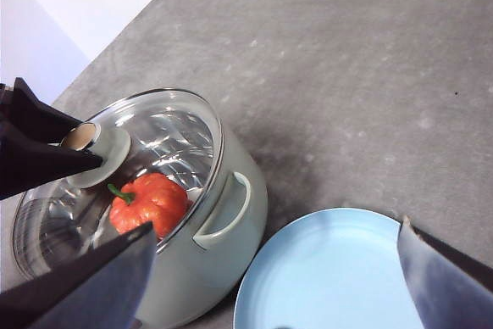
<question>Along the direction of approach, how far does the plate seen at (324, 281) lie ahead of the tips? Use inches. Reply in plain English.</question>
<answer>Around 7.8 inches forward.</answer>
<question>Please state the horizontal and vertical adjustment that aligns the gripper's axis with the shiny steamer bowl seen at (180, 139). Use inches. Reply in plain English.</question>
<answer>Move 4.9 inches left and 3.2 inches down.</answer>
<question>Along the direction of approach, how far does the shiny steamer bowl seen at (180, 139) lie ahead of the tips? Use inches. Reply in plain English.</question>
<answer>Around 13.6 inches forward.</answer>
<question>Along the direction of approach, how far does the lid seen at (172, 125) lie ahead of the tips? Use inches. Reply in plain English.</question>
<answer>Around 13.3 inches forward.</answer>
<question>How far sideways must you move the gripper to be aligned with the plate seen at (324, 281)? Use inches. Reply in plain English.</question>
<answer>Something like 1.9 inches right.</answer>
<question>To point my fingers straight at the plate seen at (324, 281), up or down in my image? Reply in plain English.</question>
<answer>Move down in the image.</answer>
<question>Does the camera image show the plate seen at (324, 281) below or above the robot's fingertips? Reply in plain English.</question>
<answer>The plate seen at (324, 281) appears below the robot's fingertips in the camera image.</answer>
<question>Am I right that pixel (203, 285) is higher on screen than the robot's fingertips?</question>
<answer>No.</answer>
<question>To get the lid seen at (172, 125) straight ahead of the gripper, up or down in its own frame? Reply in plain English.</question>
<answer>Shift down.</answer>
